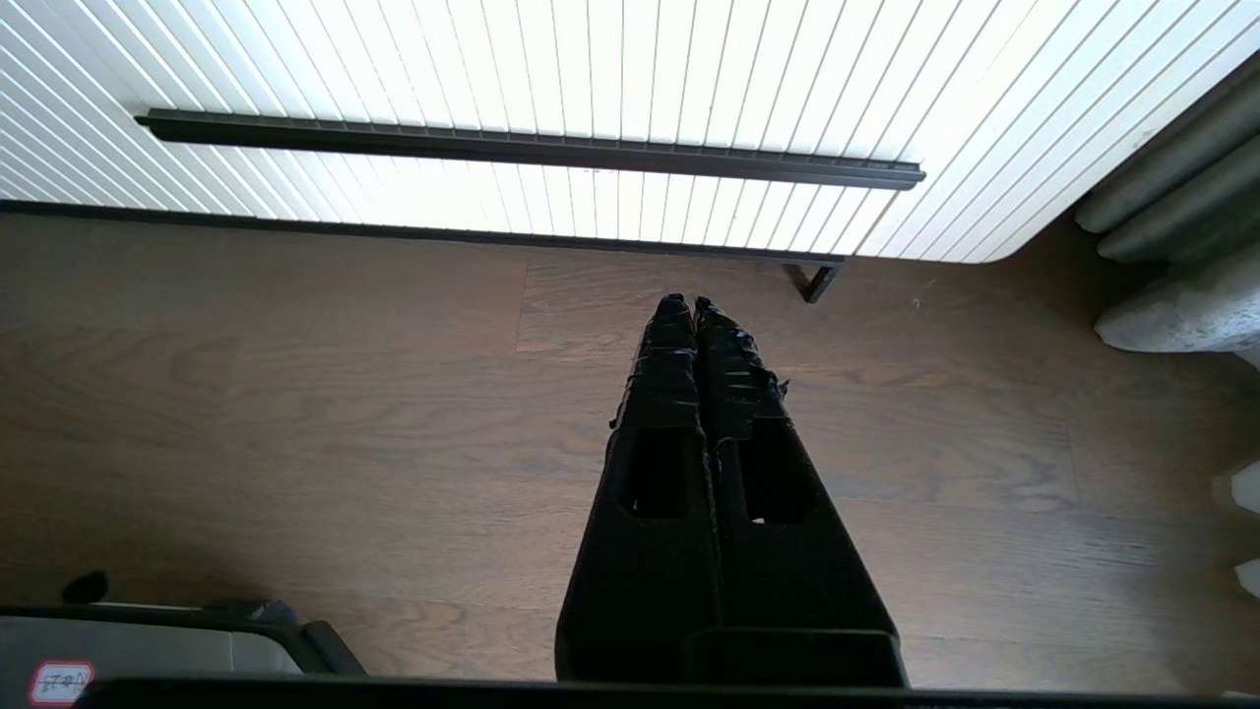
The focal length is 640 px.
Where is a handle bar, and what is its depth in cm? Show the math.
Location: (533, 151)
Edges: (137, 123), (925, 176)
Apparent span = sqrt((925 - 137)**2 + (176 - 123)**2) = 790 px
Actual span ~ 60.2 cm
Distance = focal length * actual span / apparent span = 640 * 60.2 / 790 = 48.8 cm
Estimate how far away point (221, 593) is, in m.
0.62
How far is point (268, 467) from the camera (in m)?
0.67
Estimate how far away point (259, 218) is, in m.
0.64
